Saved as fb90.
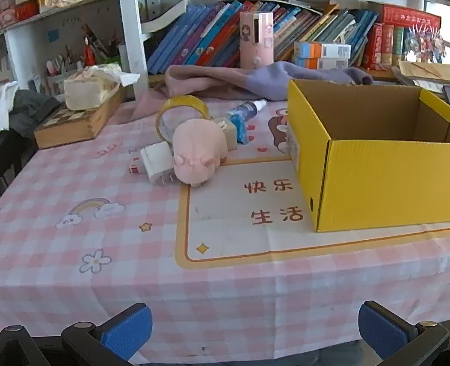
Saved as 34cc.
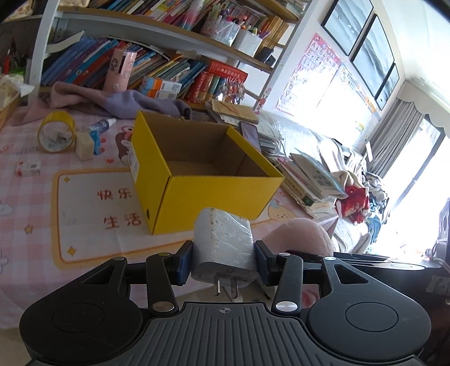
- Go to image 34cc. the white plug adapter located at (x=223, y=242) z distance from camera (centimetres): 13.0
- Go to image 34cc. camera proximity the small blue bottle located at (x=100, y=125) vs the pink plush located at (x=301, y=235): pink plush
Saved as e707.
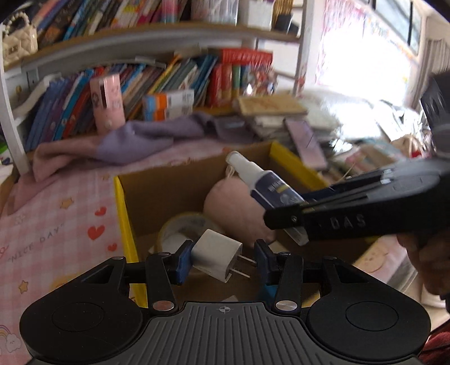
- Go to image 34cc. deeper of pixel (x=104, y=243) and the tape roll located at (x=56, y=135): tape roll located at (x=56, y=135)
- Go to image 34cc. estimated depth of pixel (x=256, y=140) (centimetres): 72.4
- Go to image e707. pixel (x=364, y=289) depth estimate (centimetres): 6.0
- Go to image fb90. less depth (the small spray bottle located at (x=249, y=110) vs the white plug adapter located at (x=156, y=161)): white plug adapter
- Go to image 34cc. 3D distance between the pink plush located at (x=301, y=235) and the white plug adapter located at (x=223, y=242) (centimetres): 10.7
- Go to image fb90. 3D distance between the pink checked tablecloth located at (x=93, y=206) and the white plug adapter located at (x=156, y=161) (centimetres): 11.3
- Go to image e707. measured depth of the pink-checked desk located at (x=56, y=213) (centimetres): 32.0
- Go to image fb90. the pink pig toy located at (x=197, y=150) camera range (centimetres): 41.9
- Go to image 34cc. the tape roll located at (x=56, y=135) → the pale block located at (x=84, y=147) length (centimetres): 10.3
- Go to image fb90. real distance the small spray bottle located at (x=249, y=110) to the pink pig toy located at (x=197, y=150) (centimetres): 23.6
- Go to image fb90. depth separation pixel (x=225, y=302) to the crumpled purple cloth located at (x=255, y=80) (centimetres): 36.8
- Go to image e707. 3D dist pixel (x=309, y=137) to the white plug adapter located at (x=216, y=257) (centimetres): 45.9
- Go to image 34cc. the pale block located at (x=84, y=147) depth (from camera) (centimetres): 34.5
